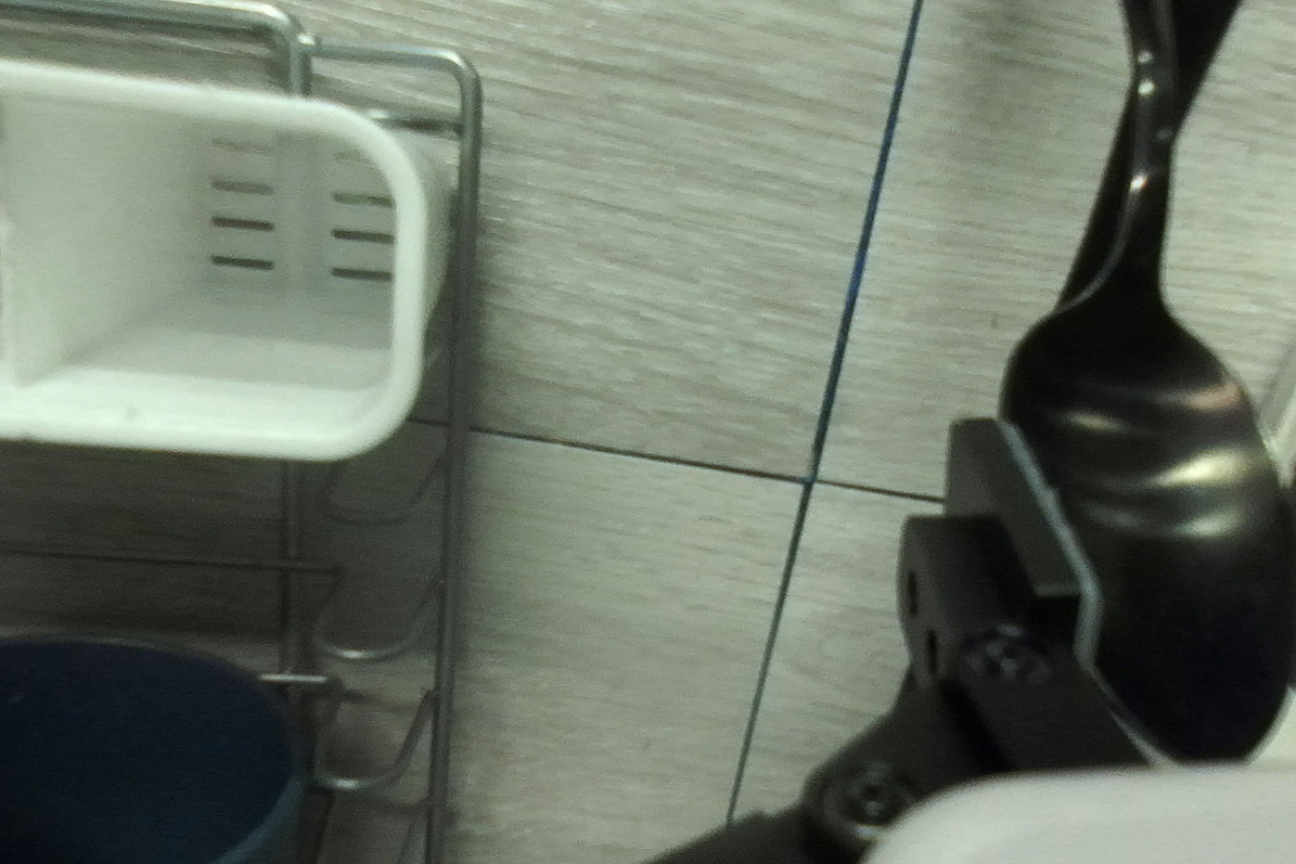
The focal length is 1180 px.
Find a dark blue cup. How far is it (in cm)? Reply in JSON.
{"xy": [0, 824], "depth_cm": 23.7}
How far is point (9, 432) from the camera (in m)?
0.146
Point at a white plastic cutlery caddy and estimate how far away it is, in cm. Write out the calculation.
Position in the image: (15, 235)
Endpoints: (28, 438), (57, 67)
Apparent span = √((57 - 28)² + (438 - 67)²) = 372 px
Real span ≈ 4.4 cm
Distance = focal length · real span / apparent span = 1180 · 4.4 / 372 = 14.0 cm
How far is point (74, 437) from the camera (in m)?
0.147
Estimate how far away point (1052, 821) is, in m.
0.081
